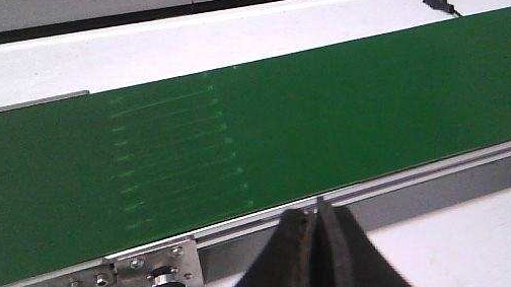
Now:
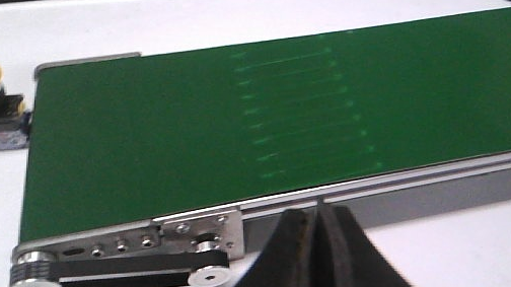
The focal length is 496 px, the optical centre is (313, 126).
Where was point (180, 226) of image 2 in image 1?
[134, 261]
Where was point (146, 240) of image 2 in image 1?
[100, 279]
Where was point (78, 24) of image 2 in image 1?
[28, 67]
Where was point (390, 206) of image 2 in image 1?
hidden
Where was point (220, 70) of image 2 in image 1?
[169, 102]
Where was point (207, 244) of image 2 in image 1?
[163, 277]
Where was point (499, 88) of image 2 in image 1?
[441, 100]
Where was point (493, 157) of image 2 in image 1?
[438, 167]
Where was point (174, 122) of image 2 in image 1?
[125, 158]
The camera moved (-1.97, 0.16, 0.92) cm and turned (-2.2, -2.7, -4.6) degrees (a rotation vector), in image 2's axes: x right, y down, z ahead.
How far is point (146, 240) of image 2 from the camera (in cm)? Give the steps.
In image 1: (100, 279)
Lens distortion: small
Without the rotation = (100, 279) rotated by (2.2, 2.7, 4.6) degrees = (119, 240)
Shift in x = 119 - 146 = -27 px
Pixels from centre = 119 - 313 = -194 px
Depth = (focal length × move right - pixels from centre × move ahead) / shift = (496 × (-1.97) - (-194) × 0.92) / (-27) = (-977.12 - (-178.48)) / (-27) = -798.64 / (-27) = 29.6 cm
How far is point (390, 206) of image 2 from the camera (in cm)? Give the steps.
In image 1: hidden, so can't triangulate
Estimated depth ≈ 39.8 cm
